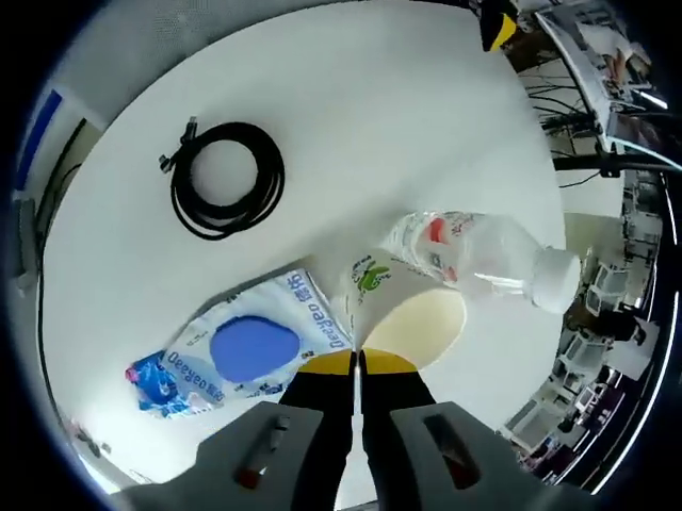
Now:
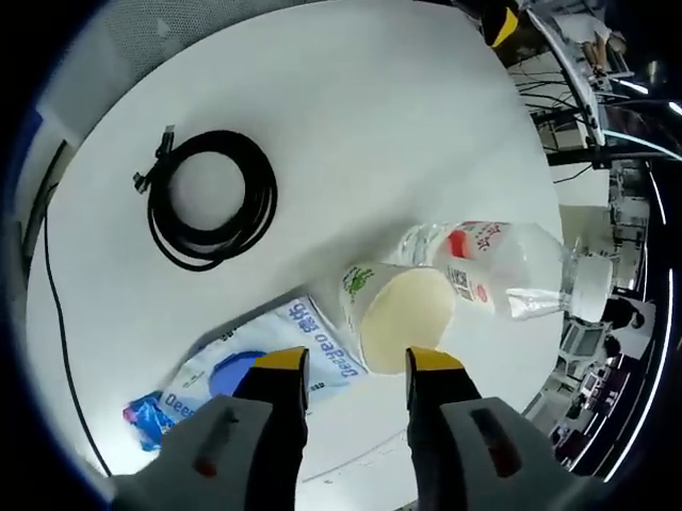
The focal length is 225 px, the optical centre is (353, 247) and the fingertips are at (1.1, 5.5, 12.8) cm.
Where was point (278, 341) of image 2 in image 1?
[277, 307]
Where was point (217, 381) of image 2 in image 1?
[219, 342]
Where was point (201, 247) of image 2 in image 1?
[216, 221]
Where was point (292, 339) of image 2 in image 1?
[290, 306]
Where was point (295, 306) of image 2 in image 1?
[293, 276]
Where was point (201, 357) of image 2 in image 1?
[206, 317]
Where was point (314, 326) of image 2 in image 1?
[308, 295]
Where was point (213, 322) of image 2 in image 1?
[221, 286]
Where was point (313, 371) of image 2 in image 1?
[305, 340]
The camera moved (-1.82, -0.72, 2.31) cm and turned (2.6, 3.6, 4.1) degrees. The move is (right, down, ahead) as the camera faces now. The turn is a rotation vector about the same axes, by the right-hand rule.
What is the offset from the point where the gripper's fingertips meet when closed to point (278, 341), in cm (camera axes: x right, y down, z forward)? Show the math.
Match in image 1: (277, 307)
Lens distortion: too large to triangulate
Depth by eye ≈ 17.6 cm
Right of the camera ≈ -6.5 cm
Down from the camera ≈ 8.1 cm
From the fingertips = (right, down, depth) − fingertips = (-6.5, 8.1, 17.6) − (1.1, 5.5, 12.8) = (-7.6, 2.6, 4.8) cm
Would the fingertips close on that exact spot? no
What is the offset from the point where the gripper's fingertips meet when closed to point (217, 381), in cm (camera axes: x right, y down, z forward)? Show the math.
Match in image 1: (219, 342)
Lens distortion: too large to triangulate
Depth by eye ≈ 15.4 cm
Right of the camera ≈ -12.6 cm
Down from the camera ≈ 12.5 cm
From the fingertips = (right, down, depth) − fingertips = (-12.6, 12.5, 15.4) − (1.1, 5.5, 12.8) = (-13.7, 7.0, 2.6) cm
Would the fingertips close on that exact spot? no
